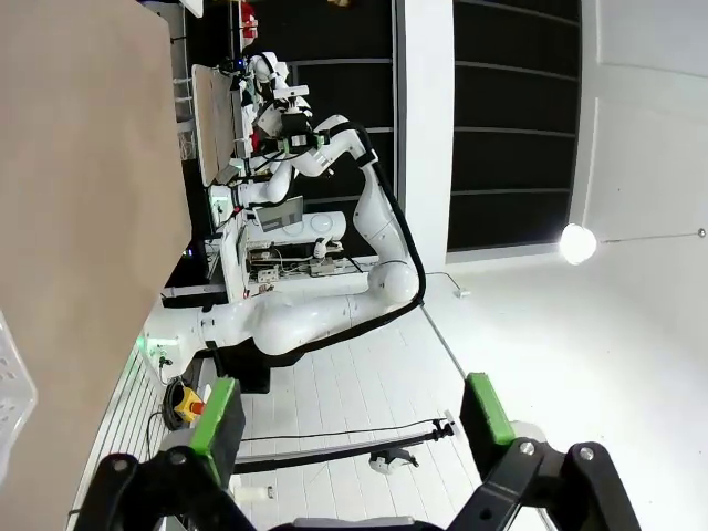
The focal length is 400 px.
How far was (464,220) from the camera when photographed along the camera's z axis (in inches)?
194.65

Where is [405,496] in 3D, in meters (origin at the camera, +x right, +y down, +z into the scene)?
(0.349, 1.479, 2.362)

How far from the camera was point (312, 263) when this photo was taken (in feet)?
16.57

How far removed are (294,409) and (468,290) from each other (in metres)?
2.51

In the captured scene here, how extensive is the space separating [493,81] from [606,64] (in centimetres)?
168.8

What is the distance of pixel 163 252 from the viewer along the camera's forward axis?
0.78 metres

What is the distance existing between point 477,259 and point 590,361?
223.1 centimetres

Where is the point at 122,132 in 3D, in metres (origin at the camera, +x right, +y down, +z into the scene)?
(-0.390, -0.238, 0.572)

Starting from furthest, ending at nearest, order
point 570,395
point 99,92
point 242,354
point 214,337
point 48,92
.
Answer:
point 570,395 > point 242,354 > point 214,337 > point 99,92 > point 48,92

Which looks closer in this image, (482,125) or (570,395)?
(570,395)

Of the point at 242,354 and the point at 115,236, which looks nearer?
the point at 115,236

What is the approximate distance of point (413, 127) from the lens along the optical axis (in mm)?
4218

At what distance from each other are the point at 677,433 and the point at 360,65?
4858 mm

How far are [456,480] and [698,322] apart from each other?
3280 mm

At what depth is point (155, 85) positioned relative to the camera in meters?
0.74

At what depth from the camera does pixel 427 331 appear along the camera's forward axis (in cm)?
396.7

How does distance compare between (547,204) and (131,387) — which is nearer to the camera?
(131,387)

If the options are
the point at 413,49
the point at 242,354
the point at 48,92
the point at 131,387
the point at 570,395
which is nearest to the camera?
the point at 48,92

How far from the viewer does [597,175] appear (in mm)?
4641

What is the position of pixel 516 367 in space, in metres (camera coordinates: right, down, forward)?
(1.469, 0.852, 3.337)

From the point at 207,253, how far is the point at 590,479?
3.12 m

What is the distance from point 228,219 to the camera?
204.9 centimetres

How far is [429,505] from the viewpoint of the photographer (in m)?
2.29
